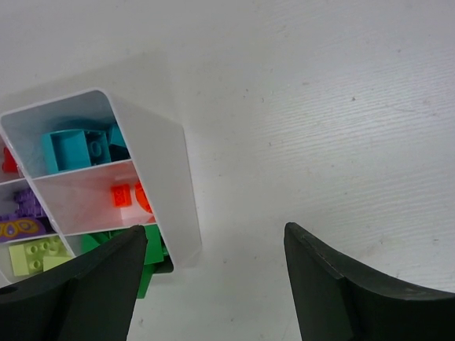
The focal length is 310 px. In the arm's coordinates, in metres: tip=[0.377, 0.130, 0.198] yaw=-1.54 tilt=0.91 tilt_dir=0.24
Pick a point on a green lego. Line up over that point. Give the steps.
Green lego: pixel (27, 254)
Where the gripper would land: (265, 210)
Error right in the picture: about -0.233 m
Error up in the picture: about -0.042 m
Picture right, in the arm's axes = (cos(yaw), sin(yaw)) = (cos(-1.54), sin(-1.54)) = (0.031, -1.000)
Picture up, in the arm's axes = (-sin(yaw), cos(yaw)) = (1.000, 0.031)
Move = error right * picture right + error up * picture up = -0.233 * (0.031, -1.000) + (-0.042) * (1.000, 0.031) = (-0.049, 0.232) m
New position = tip + move = (0.377, 0.130) + (-0.049, 0.232) = (0.328, 0.362) m
Distance to move = sqrt((-0.049)^2 + 0.232^2) = 0.237 m
Already lined up (within 0.02 m)? 0.237 >= 0.02, so no
